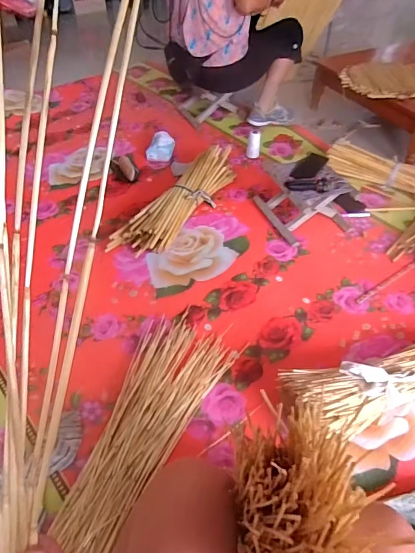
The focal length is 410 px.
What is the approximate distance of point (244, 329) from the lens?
1.130m

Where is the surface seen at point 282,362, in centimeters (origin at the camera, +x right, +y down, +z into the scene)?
(19.8, 22.7, 106.7)

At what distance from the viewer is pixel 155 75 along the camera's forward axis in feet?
7.669

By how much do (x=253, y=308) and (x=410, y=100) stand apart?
1.153 meters

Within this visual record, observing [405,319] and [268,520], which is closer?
[268,520]

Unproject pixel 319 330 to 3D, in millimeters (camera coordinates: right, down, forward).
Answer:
(311, 148, 1123)

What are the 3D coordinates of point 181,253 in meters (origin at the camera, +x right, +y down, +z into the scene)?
(-0.085, -0.073, 1.305)

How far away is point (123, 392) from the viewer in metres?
0.948

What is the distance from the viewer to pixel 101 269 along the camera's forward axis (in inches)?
49.70

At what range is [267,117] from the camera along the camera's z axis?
193.0cm

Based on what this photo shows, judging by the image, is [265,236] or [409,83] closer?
[265,236]

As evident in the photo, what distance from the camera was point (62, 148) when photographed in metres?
1.730

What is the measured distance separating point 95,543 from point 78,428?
23.8cm

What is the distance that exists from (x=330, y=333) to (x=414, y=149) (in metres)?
0.984

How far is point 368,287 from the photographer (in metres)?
1.228

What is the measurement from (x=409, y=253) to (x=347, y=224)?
0.227m

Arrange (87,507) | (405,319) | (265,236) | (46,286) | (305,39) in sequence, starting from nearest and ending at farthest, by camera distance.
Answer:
(87,507) → (405,319) → (46,286) → (265,236) → (305,39)

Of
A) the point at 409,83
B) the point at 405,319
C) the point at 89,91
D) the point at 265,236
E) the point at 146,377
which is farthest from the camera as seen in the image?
the point at 89,91

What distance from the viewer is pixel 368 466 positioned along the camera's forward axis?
0.845 m

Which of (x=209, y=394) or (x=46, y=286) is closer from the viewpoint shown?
(x=209, y=394)

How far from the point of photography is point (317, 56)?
7.646ft

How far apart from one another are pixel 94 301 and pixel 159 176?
0.692 metres

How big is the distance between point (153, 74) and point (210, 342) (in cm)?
187.5
